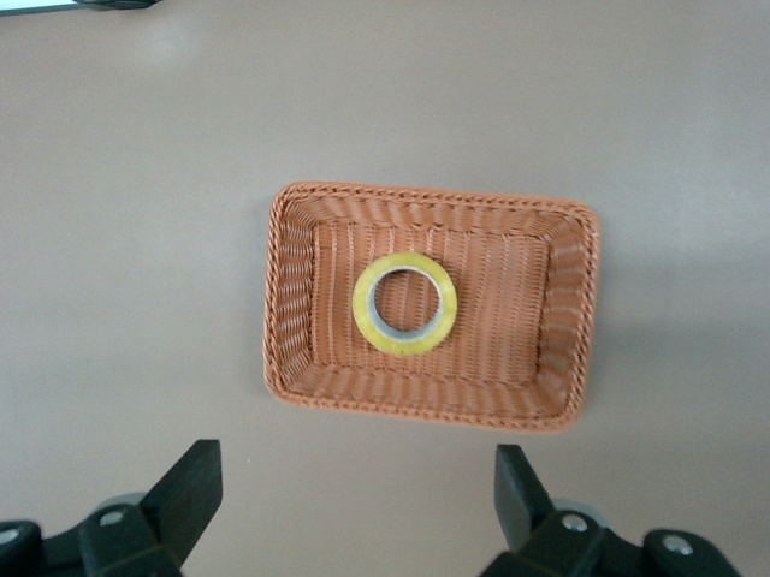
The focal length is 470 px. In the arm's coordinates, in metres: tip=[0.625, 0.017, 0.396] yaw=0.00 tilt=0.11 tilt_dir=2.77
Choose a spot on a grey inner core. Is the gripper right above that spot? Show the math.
Grey inner core: at (400, 335)
Where the gripper would land: (413, 332)
Error right in the image ≈ -0.014 m
Error up in the image ≈ -0.003 m
Image right, in the arm's axes = (cos(yaw), sin(yaw)) = (cos(0.00), sin(0.00)) = (1.000, 0.000)
Image up, in the arm's axes = (-sin(yaw), cos(yaw)) = (0.000, 1.000)
Move = error right × image right + error up × image up = -0.014 × (1.000, 0.000) + (-0.003) × (0.000, 1.000) = (-0.014, -0.003) m
Target = tip + move = (0.625, 0.017) + (-0.014, -0.003) = (0.611, 0.014) m
Distance to move = √((-0.014)² + (-0.003)²) = 0.014 m
Lined up (within 0.02 m)? 0.014 < 0.02, so yes
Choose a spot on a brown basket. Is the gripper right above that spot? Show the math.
Brown basket: at (520, 255)
Where the gripper would land: (413, 332)
Error right in the image ≈ 0.124 m
Error up in the image ≈ 0.085 m
Image right, in the arm's axes = (cos(yaw), sin(yaw)) = (cos(0.00), sin(0.00)) = (1.000, 0.000)
Image up, in the arm's axes = (-sin(yaw), cos(yaw)) = (0.000, 1.000)
Move = error right × image right + error up × image up = 0.124 × (1.000, 0.000) + 0.085 × (0.000, 1.000) = (0.124, 0.085) m
Target = tip + move = (0.625, 0.017) + (0.124, 0.085) = (0.749, 0.102) m
Distance to move = √(0.124² + 0.085²) = 0.150 m
Lined up (within 0.02 m)? 0.150 ≥ 0.02, so no
